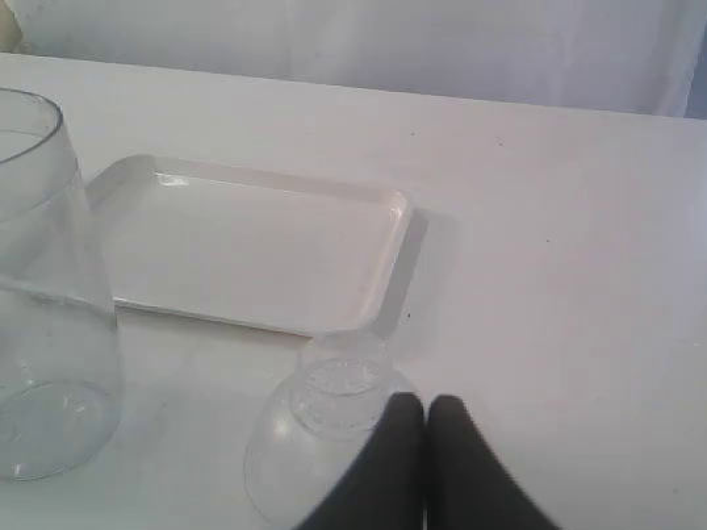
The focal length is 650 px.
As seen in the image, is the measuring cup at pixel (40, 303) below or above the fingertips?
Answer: above
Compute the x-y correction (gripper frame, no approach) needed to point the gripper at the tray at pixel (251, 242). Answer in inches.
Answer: left by 4.6 inches, then down by 2.2 inches
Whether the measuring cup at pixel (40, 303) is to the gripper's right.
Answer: no
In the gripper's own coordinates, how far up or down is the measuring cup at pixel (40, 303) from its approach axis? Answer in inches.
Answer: down by 0.9 inches
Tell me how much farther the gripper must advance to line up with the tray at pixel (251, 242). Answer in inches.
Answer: 13.6 inches
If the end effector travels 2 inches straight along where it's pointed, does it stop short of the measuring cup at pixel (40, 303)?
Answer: yes
